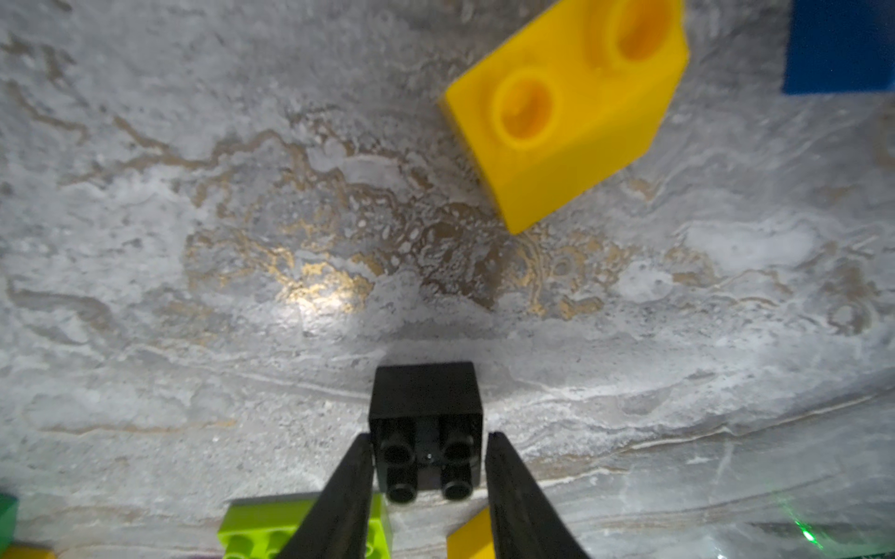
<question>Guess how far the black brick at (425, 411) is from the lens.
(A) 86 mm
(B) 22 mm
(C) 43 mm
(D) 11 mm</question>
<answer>(A)</answer>
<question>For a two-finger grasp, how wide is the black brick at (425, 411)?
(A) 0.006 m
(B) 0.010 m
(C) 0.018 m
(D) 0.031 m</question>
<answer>(D)</answer>
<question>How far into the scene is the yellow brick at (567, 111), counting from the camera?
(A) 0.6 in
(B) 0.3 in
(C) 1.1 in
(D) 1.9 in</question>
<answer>(D)</answer>
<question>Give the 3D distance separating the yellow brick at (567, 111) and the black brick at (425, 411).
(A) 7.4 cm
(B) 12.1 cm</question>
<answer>(A)</answer>
